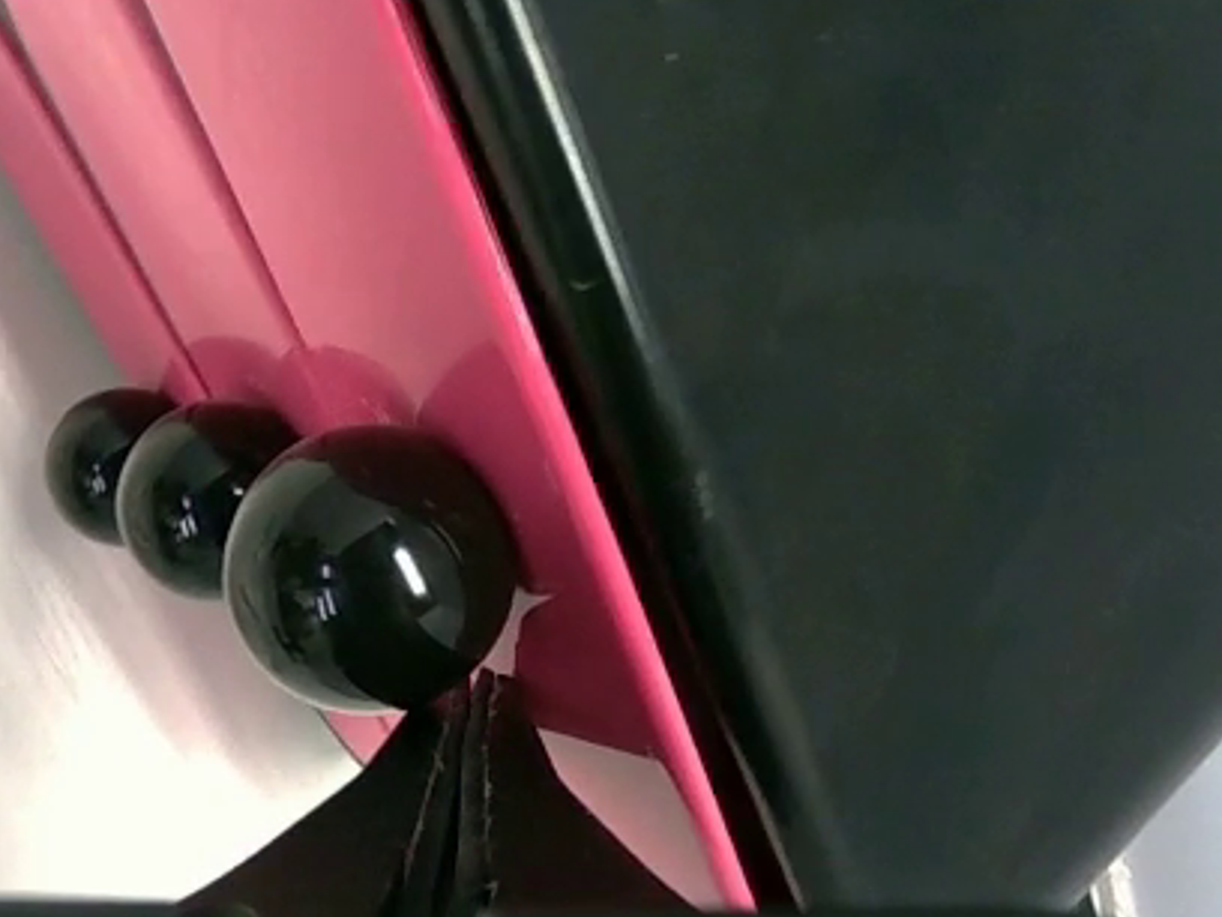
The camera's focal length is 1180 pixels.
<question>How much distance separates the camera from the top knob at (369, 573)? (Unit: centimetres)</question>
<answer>11.3 centimetres</answer>
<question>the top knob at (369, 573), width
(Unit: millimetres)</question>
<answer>30 millimetres</answer>
